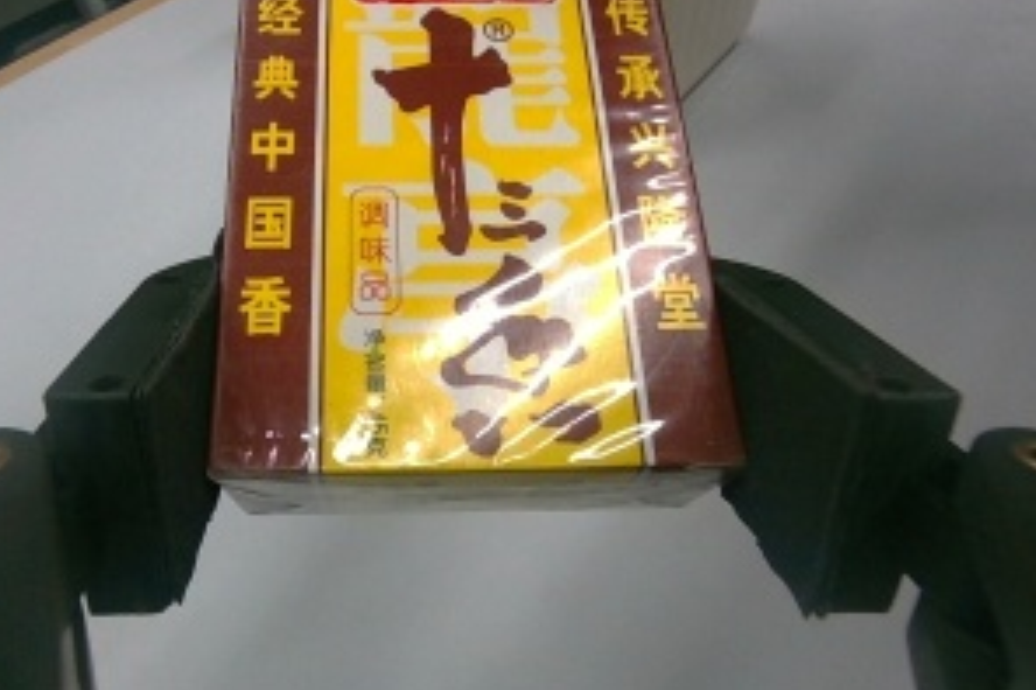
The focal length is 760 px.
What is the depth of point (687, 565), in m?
0.19
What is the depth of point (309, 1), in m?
0.10
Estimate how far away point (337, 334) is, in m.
0.08
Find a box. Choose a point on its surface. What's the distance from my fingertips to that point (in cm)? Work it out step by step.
Where the fingertips would meet: at (446, 314), depth ≈ 10.8 cm
Box: at (470, 362), depth ≈ 7.9 cm
Forward = object depth − fingertip depth = 7.9 − 10.8 = -2.9 cm
Right of the fingertips ≈ 0.1 cm
Down from the fingertips ≈ 0.6 cm
Total distance = √(forward² + right² + down²) = √((-2.9)² + 0.1² + 0.6²) = 3.0 cm
